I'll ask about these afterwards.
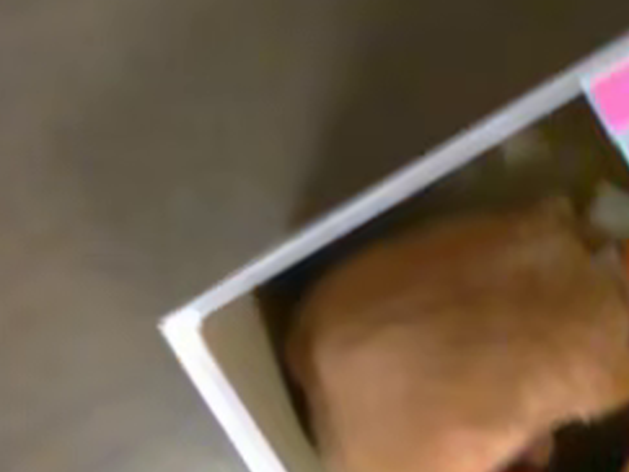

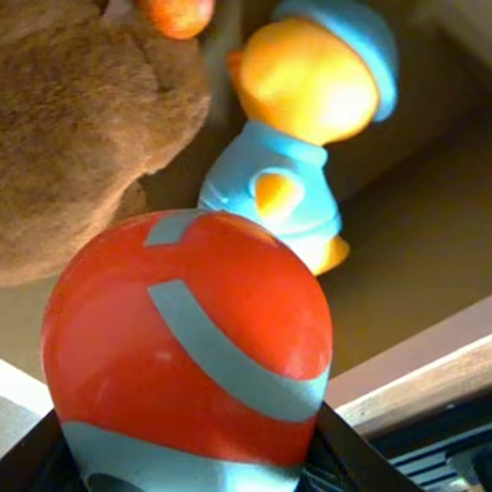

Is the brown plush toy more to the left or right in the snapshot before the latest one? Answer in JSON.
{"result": "right"}
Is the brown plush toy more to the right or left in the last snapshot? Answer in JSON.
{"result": "left"}
